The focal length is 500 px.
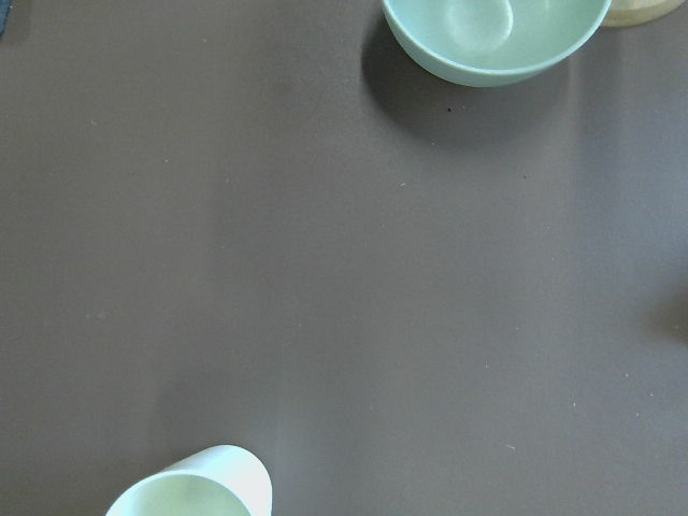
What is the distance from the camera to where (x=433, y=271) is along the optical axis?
0.31 meters

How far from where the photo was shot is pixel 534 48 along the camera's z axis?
304mm

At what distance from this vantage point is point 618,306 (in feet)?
1.02

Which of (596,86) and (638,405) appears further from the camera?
(596,86)

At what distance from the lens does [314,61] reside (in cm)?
33.0

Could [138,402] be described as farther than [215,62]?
No

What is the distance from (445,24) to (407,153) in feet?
0.29

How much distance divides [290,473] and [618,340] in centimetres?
21.8

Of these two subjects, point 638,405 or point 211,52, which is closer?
point 638,405

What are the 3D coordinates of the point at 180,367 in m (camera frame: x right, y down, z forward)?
(-0.103, 0.069, 0.310)

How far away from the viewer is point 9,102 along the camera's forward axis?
1.084 ft

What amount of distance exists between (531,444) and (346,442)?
0.11m

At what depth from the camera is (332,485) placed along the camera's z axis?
30.1cm

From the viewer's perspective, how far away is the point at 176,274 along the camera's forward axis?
0.32m

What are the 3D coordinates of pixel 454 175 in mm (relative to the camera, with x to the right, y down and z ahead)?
(70, -52, 321)

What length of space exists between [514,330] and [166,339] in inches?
8.57

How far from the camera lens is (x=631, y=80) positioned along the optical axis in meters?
0.33

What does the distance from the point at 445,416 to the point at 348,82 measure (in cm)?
22.3

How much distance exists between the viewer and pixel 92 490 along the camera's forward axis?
302 mm

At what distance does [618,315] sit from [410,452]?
0.15 m

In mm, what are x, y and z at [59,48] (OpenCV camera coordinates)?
(-193, -140, 334)
